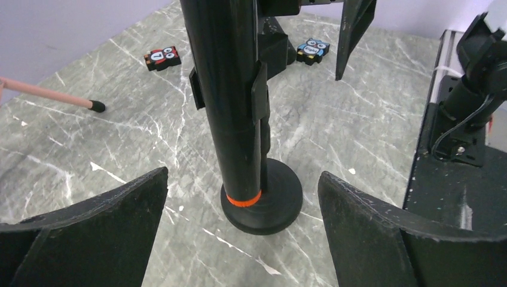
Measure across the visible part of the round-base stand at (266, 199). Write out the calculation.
Actual size ≈ 10.6 cm
Opposite edges: (230, 221), (299, 180)
Size in pixels = √((299 - 230)² + (221 - 180)²) = 80 px
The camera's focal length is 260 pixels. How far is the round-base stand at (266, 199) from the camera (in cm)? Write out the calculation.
Distance = focal length × actual size / size in pixels = 260 × 10.6 / 80 = 34.5 cm
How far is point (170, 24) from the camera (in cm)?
66.6
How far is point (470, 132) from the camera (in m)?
0.39
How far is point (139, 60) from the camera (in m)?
0.57
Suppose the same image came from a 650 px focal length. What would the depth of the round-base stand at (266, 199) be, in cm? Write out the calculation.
Distance = focal length × actual size / size in pixels = 650 × 10.6 / 80 = 86.1 cm
